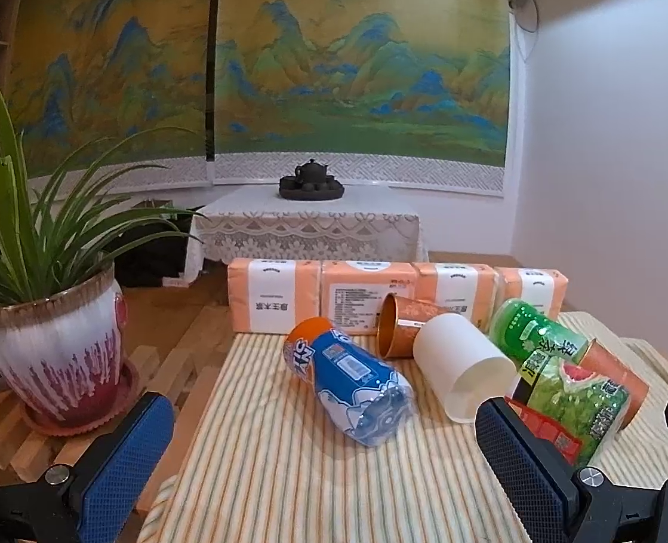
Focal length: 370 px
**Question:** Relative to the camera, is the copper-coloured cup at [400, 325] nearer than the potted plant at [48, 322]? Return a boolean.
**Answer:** False

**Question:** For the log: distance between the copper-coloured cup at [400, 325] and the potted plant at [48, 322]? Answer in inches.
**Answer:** Approximately 13.0 inches.

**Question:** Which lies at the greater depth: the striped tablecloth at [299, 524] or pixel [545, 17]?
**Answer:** Pixel [545, 17] is deeper.

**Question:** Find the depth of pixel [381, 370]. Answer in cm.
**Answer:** 27.6 centimetres or so.

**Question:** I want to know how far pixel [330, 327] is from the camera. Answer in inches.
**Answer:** About 13.5 inches.

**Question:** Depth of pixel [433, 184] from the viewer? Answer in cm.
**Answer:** Estimated at 176.2 centimetres.

